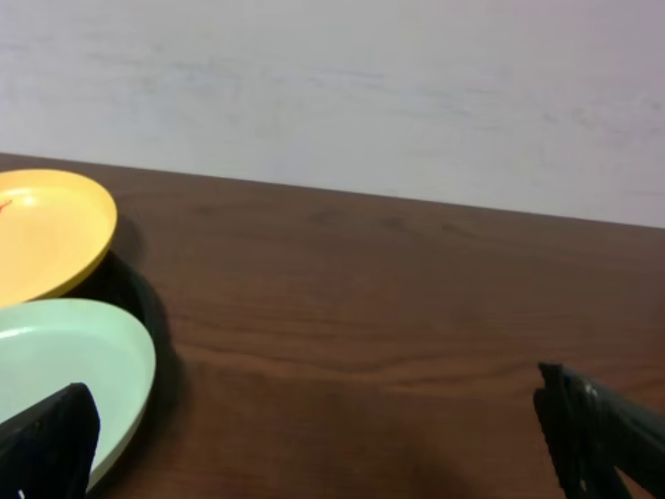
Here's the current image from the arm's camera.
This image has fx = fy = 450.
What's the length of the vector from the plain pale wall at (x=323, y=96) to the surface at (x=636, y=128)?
0.395m
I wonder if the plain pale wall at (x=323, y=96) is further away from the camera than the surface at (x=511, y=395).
yes
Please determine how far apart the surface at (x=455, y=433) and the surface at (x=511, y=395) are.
0.063m
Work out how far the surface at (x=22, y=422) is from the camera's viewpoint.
0.074m
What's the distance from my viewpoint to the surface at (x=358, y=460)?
0.269m
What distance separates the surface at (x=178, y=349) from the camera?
0.324m
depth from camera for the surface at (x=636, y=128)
0.583m
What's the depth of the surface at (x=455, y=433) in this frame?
0.297m
